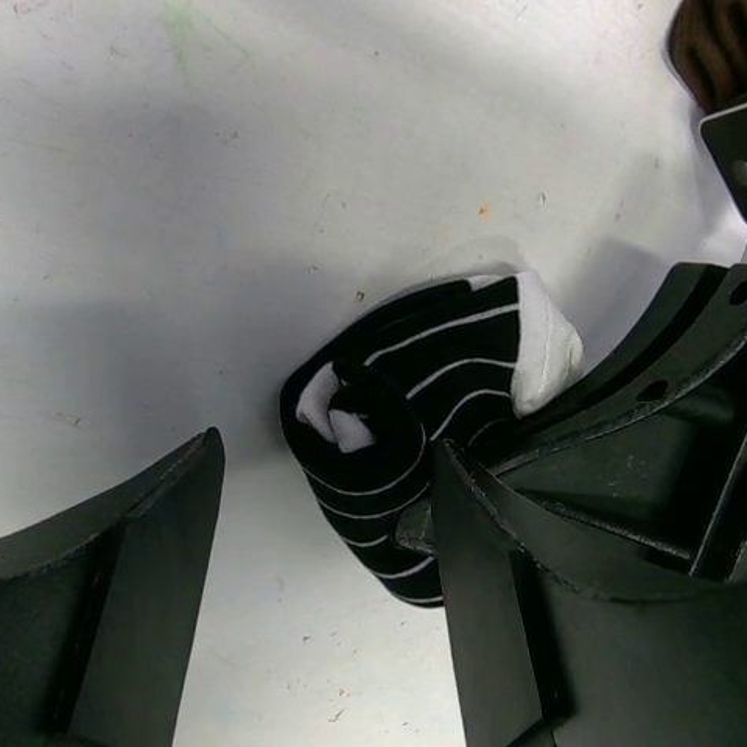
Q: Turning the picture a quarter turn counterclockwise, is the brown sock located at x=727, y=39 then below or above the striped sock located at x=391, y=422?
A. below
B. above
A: B.
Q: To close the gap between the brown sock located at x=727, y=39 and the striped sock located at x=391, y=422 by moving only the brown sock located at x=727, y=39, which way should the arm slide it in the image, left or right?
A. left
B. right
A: A.
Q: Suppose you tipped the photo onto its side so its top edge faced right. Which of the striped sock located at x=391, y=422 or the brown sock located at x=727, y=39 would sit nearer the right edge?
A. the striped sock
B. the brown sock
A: B.
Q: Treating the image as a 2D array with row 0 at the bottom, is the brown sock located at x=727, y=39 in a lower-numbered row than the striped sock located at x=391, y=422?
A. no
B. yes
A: A.
